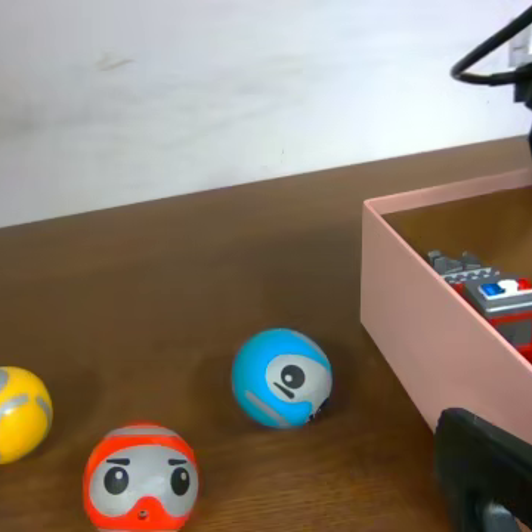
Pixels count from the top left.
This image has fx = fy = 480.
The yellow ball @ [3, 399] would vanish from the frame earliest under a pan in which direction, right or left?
right
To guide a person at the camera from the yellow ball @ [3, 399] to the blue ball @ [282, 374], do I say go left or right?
right
